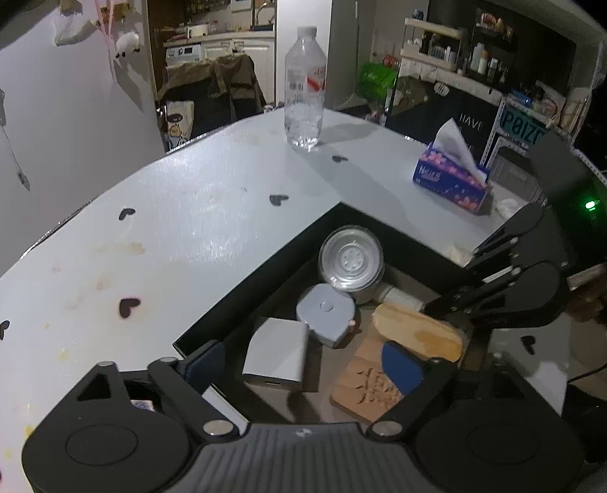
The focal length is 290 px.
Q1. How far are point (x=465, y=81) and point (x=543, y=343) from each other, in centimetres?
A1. ~144.7 cm

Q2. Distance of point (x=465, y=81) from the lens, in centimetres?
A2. ~113.8 cm

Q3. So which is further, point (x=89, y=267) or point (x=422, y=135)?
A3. point (x=422, y=135)

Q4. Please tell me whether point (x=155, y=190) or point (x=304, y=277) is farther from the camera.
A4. point (x=155, y=190)

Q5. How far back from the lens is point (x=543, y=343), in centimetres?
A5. ~24.0 cm

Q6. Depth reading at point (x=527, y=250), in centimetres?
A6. ~16.8 cm

